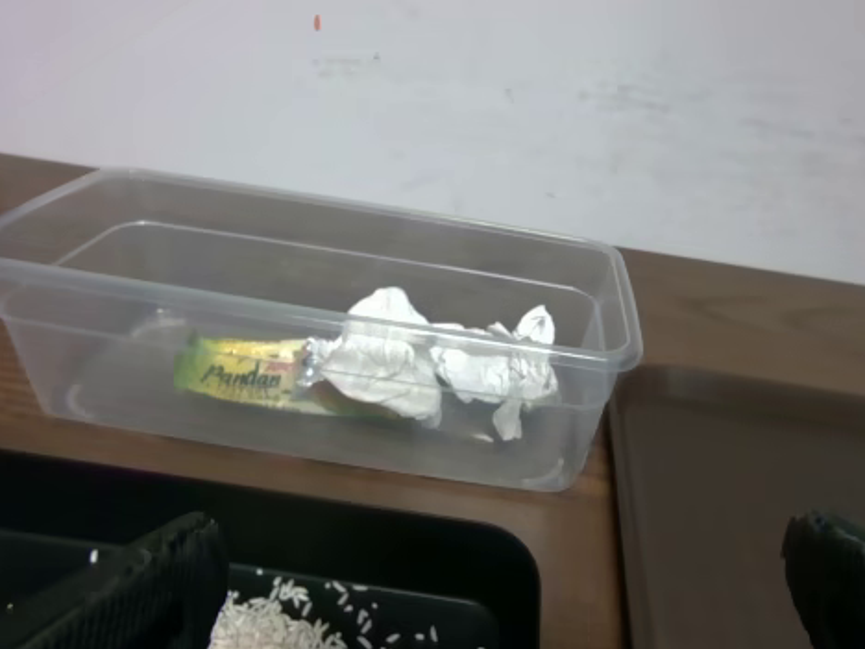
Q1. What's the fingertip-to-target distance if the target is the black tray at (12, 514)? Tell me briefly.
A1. Approximately 268 mm.

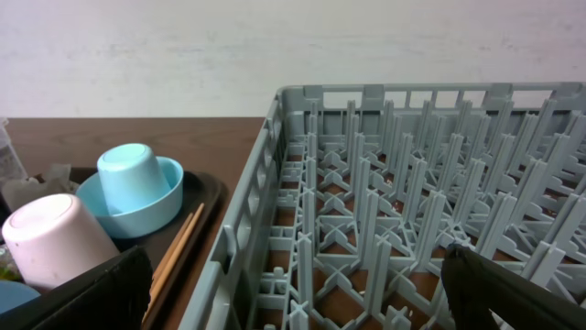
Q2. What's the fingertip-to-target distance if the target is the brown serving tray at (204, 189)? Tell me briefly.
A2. Approximately 324 mm.

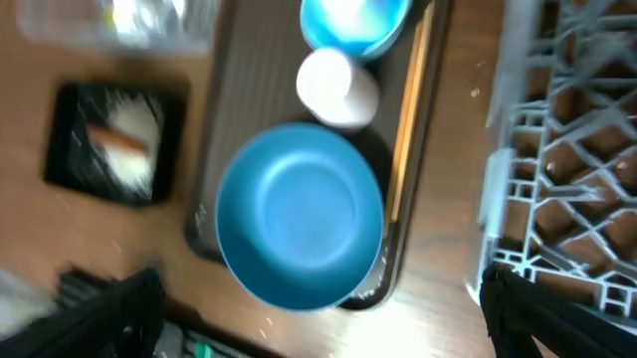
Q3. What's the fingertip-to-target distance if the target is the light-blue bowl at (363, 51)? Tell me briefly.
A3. Approximately 305 mm.

